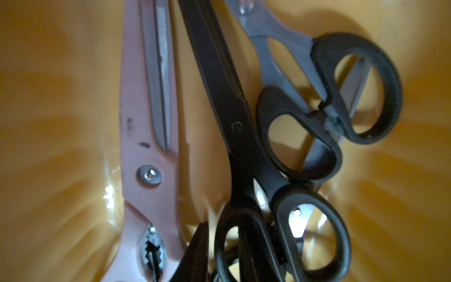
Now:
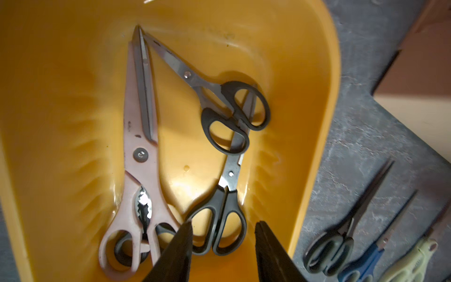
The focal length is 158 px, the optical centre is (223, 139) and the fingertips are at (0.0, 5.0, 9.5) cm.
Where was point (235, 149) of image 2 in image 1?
[310, 171]
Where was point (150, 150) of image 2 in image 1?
[165, 169]
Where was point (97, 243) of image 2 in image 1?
out of view
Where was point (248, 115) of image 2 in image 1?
[349, 108]
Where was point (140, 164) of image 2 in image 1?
[148, 190]
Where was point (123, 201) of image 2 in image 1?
[123, 245]
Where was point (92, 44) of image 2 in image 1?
out of view
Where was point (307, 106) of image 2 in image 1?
out of view
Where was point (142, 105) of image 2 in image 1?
[153, 88]
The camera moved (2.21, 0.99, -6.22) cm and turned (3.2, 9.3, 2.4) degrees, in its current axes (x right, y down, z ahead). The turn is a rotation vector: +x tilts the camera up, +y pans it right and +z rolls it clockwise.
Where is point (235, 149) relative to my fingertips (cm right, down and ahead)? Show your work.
Match in image 1: (310, 171)
Lens distortion: small
With the camera's turn undone = (310, 171) rotated by (-3.2, -9.3, -2.4) degrees = (281, 175)
Parallax in x = 281 - 235 = 46 px
Pixels from centre = 281 - 223 = 58 px
Depth = (focal length * move right - pixels from centre * move ahead) / parallax = (158 * 2.21 - 58 * (-6.22)) / 46 = (349.18 - (-360.76)) / 46 = 709.94 / 46 = 15.4 cm
Right of the camera = (x - centre x) * depth / focal length = (235 - 223) * 15.4 / 158 = 1.2 cm
Down from the camera = (y - centre y) * depth / focal length = (149 - 139) * 15.4 / 158 = 1.0 cm
Offset = (right, down, depth) - fingertips = (1.2, 1.0, 15.4) - (0.0, 5.0, 9.5) = (1.2, -4.0, 5.9) cm
Would the fingertips close on that exact spot? no
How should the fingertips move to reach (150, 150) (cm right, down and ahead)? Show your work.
Match in image 1: (165, 169)
Lens distortion: small
With the camera's turn undone = (165, 169) rotated by (-3.2, -9.3, -2.4) degrees = (134, 184)
Parallax in y = 184 - 150 = 34 px
Pixels from centre = 184 - 139 = 45 px
Depth = (focal length * move down - pixels from centre * move ahead) / parallax = (158 * 0.99 - 45 * (-6.22)) / 34 = (156.42 - (-279.9)) / 34 = 436.32 / 34 = 12.8 cm
Right of the camera = (x - centre x) * depth / focal length = (150 - 223) * 12.8 / 158 = -5.9 cm
Down from the camera = (y - centre y) * depth / focal length = (150 - 139) * 12.8 / 158 = 0.9 cm
Offset = (right, down, depth) - fingertips = (-5.9, 0.9, 12.8) - (0.0, 5.0, 9.5) = (-5.9, -4.1, 3.3) cm
Would the fingertips close on that exact spot? no
